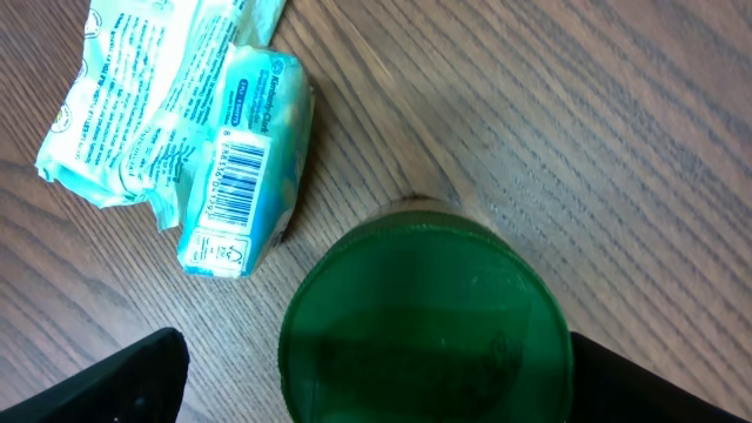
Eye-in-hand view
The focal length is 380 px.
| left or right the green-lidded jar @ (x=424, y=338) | right |
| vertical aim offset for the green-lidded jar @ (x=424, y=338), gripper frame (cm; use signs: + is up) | +1.5 |
